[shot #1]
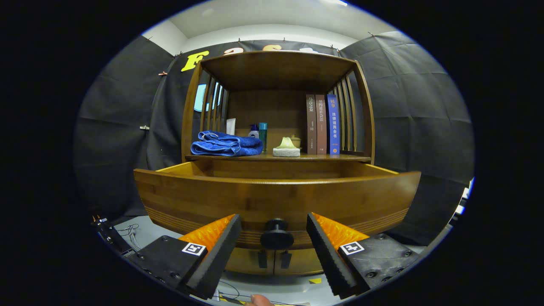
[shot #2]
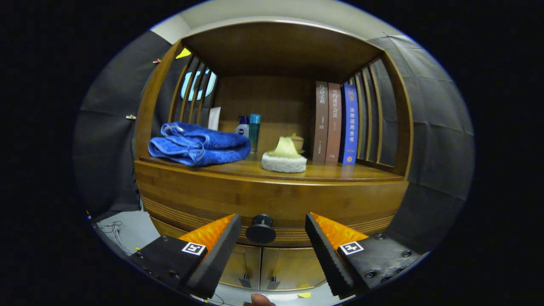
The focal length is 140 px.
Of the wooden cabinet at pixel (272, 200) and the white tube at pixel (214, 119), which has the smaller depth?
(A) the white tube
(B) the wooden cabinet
(B)
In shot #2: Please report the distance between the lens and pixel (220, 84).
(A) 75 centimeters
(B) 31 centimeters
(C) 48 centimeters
(C)
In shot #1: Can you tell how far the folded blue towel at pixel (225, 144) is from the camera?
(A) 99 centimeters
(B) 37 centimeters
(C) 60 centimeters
(B)
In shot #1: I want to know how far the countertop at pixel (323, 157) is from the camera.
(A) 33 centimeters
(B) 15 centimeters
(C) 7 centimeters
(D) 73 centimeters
(A)
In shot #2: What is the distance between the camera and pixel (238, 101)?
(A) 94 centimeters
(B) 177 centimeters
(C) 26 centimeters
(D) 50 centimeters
(D)
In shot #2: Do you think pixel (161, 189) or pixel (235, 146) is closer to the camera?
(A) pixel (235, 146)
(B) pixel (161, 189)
(B)
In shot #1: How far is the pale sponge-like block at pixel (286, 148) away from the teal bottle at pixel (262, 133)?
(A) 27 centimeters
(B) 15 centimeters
(A)
